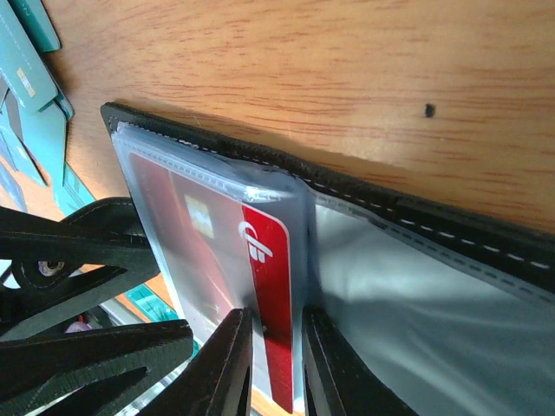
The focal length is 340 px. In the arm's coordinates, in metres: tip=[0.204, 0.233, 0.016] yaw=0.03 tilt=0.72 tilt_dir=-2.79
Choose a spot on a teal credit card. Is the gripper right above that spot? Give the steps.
Teal credit card: at (23, 71)
Going straight down, the gripper lands at: (277, 326)
Gap right in the picture ≈ -0.131 m
Gap up in the picture ≈ 0.046 m
Picture right, in the arm's axes = (cos(yaw), sin(yaw)) = (cos(0.03), sin(0.03)) = (1.000, 0.030)
Picture up, in the arm's axes = (-sin(yaw), cos(yaw)) = (-0.030, 1.000)
Move = gap right × picture right + gap up × picture up = -0.131 × (1.000, 0.030) + 0.046 × (-0.030, 1.000) = (-0.132, 0.042) m
Goal = tip + move = (0.204, 0.233) + (-0.132, 0.042) = (0.072, 0.275) m
Distance to move = √((-0.132)² + 0.042²) = 0.139 m
Lined up (within 0.02 m)? 0.139 ≥ 0.02, so no
